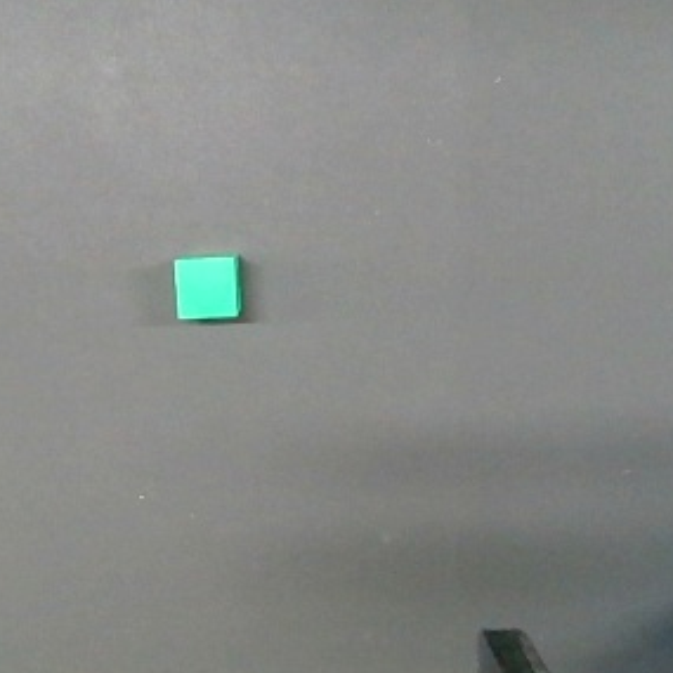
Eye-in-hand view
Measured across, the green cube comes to 3.8 centimetres.
